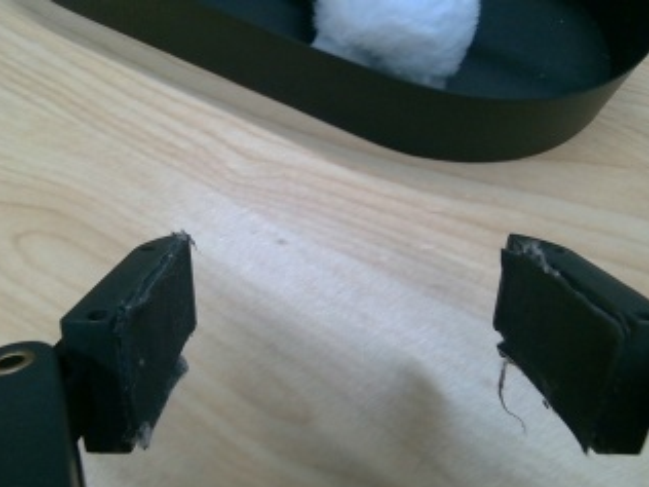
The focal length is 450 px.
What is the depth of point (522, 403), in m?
0.119
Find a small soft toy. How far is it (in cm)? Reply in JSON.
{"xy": [405, 38], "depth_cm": 13.5}
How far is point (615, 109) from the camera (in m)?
0.180
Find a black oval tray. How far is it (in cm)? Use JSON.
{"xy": [555, 52], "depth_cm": 19.2}
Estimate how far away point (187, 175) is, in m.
0.152
